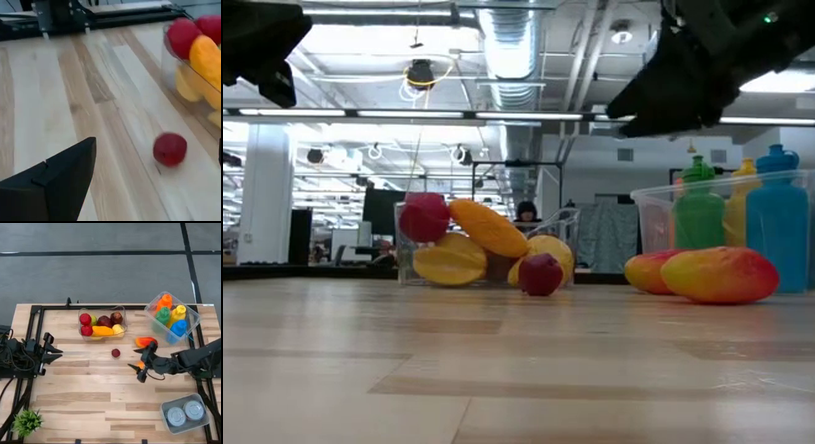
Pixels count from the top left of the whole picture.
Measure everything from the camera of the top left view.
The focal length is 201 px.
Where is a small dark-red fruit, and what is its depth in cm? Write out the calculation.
Pixel: (169, 149)
Endpoints: (170, 132), (170, 166)
Apparent size = 166 - 132 = 34 px
Physical size ≈ 4.4 cm
Distance from the camera = focal length · physical size / apparent size = 201 · 4.4 / 34 = 26.0 cm
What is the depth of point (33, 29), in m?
0.504
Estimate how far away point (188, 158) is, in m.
0.291
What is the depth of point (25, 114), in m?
0.331
